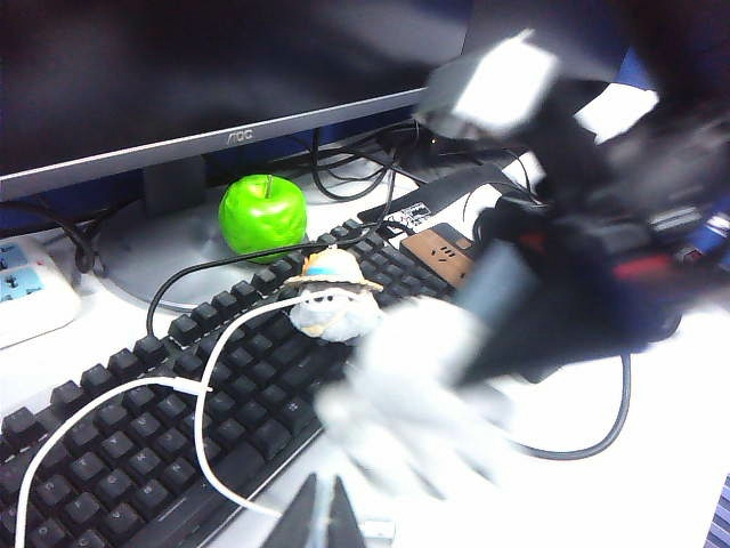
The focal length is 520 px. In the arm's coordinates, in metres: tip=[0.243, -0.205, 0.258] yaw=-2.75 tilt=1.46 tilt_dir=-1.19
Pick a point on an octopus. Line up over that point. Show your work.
Octopus: at (410, 399)
Spot straight below the gripper: below the image
Error right in the image ≈ 0.028 m
Error up in the image ≈ 0.079 m
Image right, in the arm's axes = (cos(yaw), sin(yaw)) = (cos(-2.75), sin(-2.75)) = (-0.924, -0.382)
Image up, in the arm's axes = (-sin(yaw), cos(yaw)) = (0.382, -0.924)
Move = error right × image right + error up × image up = 0.028 × (-0.924, -0.382) + 0.079 × (0.382, -0.924) = (0.004, -0.084) m
Goal = tip + move = (0.243, -0.205) + (0.004, -0.084) = (0.247, -0.289) m
Distance to move = √(0.004² + (-0.084)²) = 0.084 m
Lined up already (within 0.02 m)? 0.084 ≥ 0.02, so no
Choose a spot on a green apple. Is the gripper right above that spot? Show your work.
Green apple: at (262, 215)
Spot straight below the gripper: below the image
Error right in the image ≈ -0.080 m
Error up in the image ≈ 0.347 m
Image right, in the arm's axes = (cos(yaw), sin(yaw)) = (cos(-2.75), sin(-2.75)) = (-0.924, -0.382)
Image up, in the arm's axes = (-sin(yaw), cos(yaw)) = (0.382, -0.924)
Move = error right × image right + error up × image up = -0.080 × (-0.924, -0.382) + 0.347 × (0.382, -0.924) = (0.206, -0.290) m
Goal = tip + move = (0.243, -0.205) + (0.206, -0.290) = (0.449, -0.495) m
Distance to move = √(0.206² + (-0.290)²) = 0.356 m
Lined up (within 0.02 m)? 0.356 ≥ 0.02, so no
